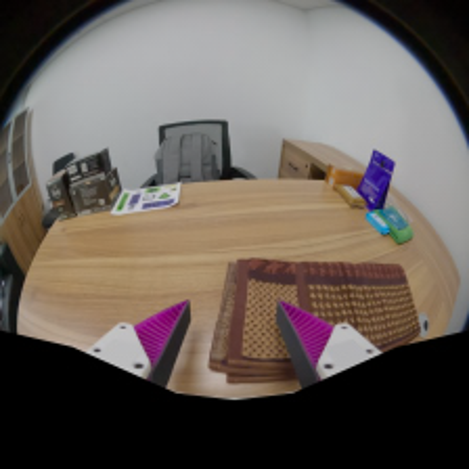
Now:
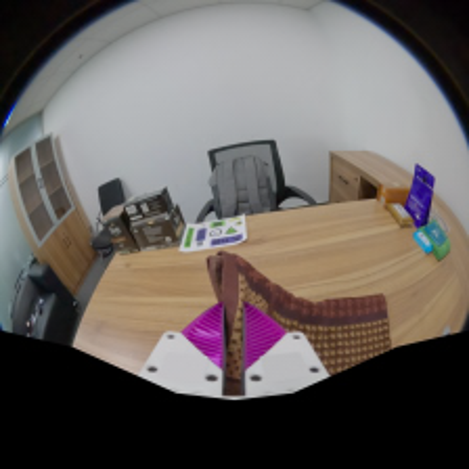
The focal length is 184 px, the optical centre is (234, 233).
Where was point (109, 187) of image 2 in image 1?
[63, 162]
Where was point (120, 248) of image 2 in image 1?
[59, 212]
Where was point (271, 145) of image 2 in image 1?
[222, 126]
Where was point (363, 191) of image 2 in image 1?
[312, 176]
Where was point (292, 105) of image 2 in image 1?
[253, 93]
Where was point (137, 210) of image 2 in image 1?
[77, 170]
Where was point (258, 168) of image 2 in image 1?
[205, 146]
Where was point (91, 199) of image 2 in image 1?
[46, 175]
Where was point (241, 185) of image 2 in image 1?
[186, 160]
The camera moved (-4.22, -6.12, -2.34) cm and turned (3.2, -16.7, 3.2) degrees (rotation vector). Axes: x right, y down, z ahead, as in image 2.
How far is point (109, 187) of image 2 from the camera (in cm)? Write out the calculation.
Match in image 1: (63, 162)
Lens distortion: too large to triangulate
Depth ≈ 150.0 cm
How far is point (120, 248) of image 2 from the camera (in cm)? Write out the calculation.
Match in image 1: (59, 212)
Lens distortion: too large to triangulate
Depth ≈ 52.4 cm
